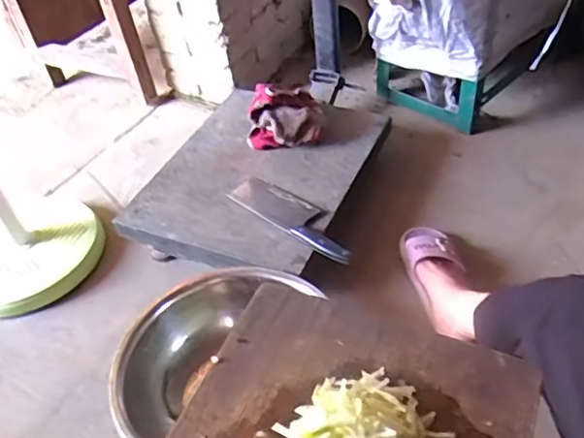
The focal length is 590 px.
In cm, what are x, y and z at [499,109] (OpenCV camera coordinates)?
(52.8, -27.8, 150.5)

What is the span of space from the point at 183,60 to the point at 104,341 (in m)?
0.863

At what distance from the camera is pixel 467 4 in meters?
1.197

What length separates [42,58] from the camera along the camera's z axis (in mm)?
1796

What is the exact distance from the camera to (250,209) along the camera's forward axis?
1.155m

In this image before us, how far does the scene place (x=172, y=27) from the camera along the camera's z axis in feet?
5.162

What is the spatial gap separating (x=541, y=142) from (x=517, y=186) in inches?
6.58

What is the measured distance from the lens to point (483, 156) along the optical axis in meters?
1.370

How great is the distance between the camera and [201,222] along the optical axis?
1.144 meters

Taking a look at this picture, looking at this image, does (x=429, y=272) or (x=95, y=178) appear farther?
(x=95, y=178)

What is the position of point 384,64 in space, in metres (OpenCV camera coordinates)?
(0.240, -0.400, 1.528)

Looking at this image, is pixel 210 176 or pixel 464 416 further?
pixel 210 176

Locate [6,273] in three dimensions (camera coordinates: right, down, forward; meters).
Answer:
(-0.567, 0.109, 1.172)

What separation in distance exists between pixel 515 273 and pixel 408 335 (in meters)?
0.546

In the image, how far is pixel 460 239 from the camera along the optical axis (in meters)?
1.156

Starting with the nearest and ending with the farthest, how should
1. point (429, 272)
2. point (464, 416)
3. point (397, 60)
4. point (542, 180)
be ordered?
point (464, 416) < point (429, 272) < point (542, 180) < point (397, 60)

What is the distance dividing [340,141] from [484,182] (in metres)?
0.337

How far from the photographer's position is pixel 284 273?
102.0 centimetres

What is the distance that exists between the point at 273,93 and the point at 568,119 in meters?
0.741

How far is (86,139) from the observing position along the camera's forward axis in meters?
1.678

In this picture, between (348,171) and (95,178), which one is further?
(95,178)

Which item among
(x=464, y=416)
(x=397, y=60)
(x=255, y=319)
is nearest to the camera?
(x=464, y=416)

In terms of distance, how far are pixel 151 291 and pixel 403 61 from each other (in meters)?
0.815
